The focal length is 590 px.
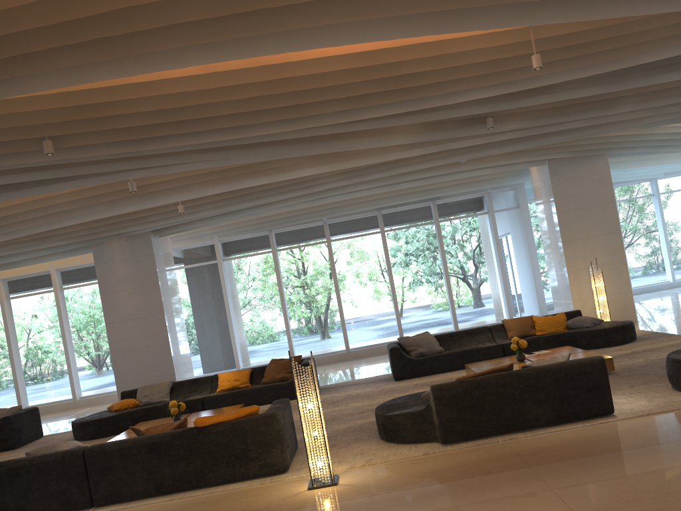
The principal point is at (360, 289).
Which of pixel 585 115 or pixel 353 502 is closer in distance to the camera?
pixel 353 502

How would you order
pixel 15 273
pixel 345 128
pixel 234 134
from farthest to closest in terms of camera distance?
pixel 15 273, pixel 345 128, pixel 234 134

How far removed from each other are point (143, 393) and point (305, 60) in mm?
6777

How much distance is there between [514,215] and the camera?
14855mm

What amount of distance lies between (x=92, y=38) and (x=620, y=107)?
7.20 m

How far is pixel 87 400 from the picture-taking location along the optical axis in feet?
48.0

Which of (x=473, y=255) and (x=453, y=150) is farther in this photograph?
(x=473, y=255)

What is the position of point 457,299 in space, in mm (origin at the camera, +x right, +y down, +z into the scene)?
(2440, 256, 14846)

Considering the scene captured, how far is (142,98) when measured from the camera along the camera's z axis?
5909mm

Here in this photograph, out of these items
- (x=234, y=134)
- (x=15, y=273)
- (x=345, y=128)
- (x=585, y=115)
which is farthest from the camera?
(x=15, y=273)

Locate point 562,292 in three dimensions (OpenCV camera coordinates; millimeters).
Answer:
(4337, 62, 12702)

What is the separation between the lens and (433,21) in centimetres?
472

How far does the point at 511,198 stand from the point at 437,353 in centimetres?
623

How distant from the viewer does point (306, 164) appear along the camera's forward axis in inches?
354

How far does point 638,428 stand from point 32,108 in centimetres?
628

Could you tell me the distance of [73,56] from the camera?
170 inches

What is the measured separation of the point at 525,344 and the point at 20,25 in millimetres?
6702

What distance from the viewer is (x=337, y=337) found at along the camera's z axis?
584 inches

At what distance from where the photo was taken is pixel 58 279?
582 inches

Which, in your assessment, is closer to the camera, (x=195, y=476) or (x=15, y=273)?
(x=195, y=476)

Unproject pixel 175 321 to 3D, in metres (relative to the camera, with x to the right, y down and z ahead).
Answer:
(-4.03, 0.68, 12.83)

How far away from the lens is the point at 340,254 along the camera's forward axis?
14.9 metres

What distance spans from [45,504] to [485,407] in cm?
424
